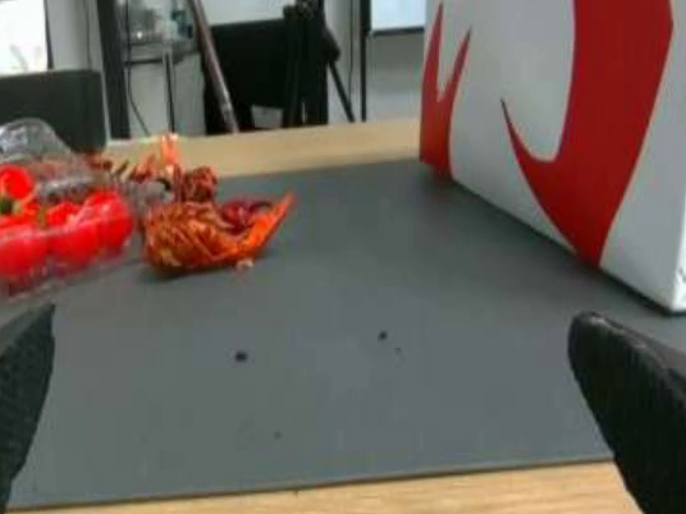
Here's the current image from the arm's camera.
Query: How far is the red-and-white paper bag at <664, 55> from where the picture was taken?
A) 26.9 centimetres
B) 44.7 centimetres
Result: A
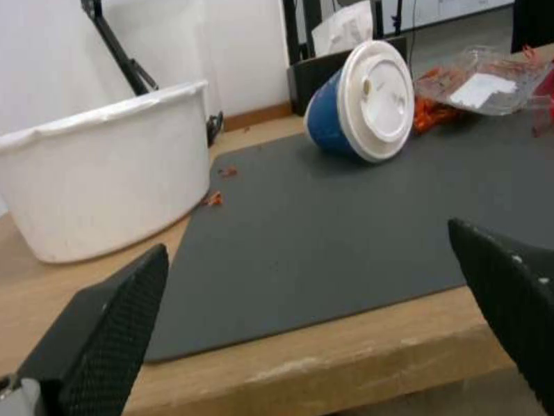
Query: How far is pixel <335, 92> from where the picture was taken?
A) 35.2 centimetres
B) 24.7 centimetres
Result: A
